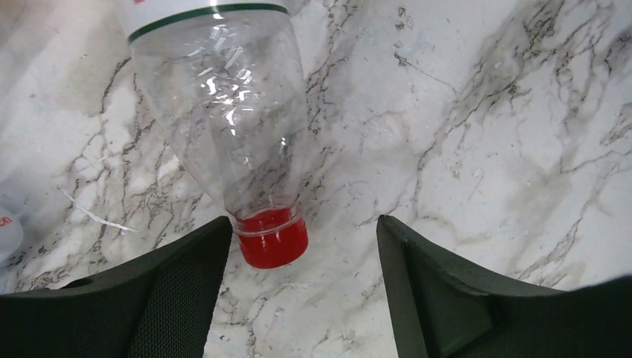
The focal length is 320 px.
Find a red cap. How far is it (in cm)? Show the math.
Location: (273, 249)
Opposite edges: (240, 246), (306, 230)
Size in pixels = √((306 - 240)² + (246 - 230)²) = 68 px
Actual size ≈ 3.1 cm
Depth = focal length × actual size / size in pixels = 320 × 3.1 / 68 = 14.6 cm
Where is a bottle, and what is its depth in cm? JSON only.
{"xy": [216, 59], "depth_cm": 11.2}
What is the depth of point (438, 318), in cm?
8.0
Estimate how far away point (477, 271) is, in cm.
8.5
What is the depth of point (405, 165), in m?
0.189
